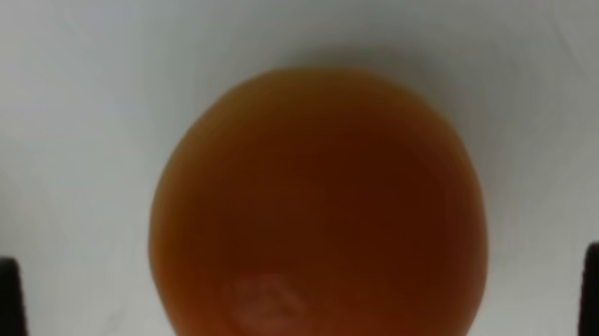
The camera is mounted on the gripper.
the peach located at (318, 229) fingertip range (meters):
0.022
